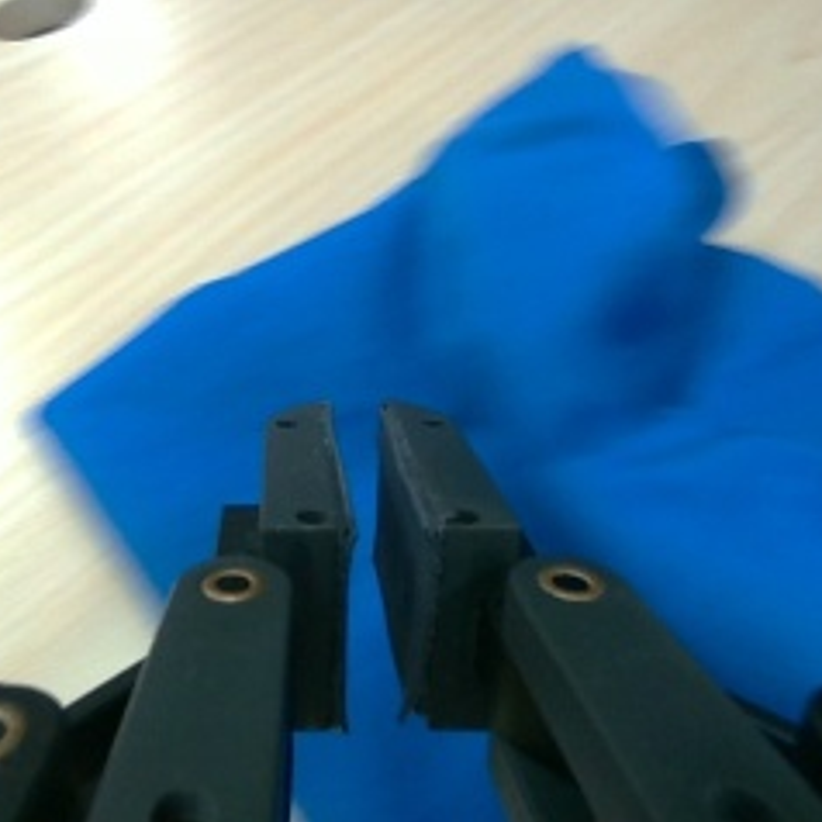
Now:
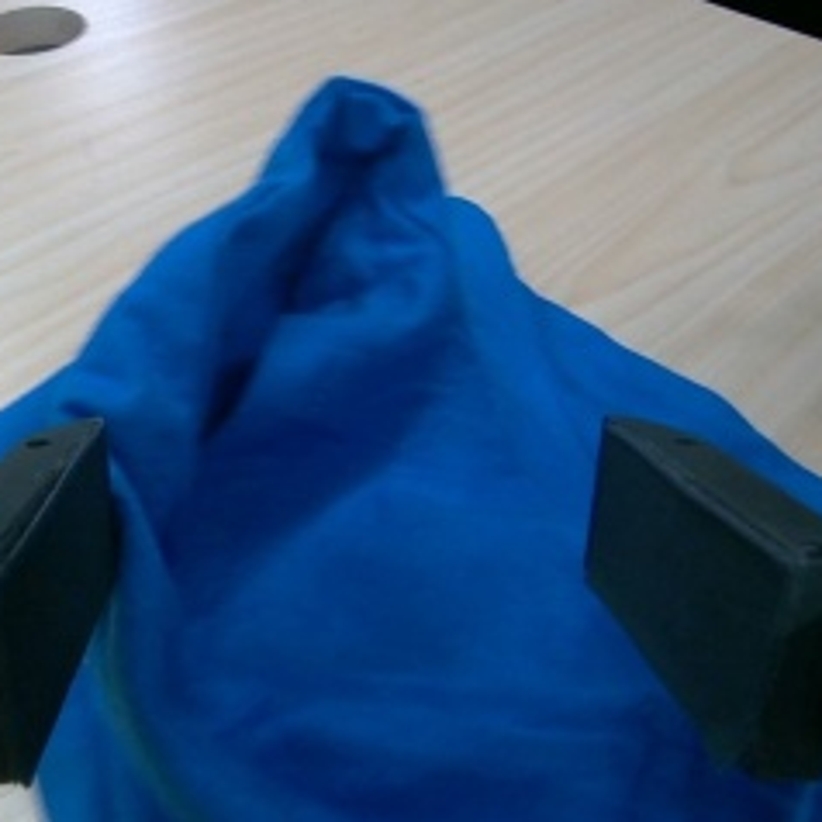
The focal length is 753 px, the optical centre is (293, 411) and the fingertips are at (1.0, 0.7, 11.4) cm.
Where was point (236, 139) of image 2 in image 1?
[255, 94]
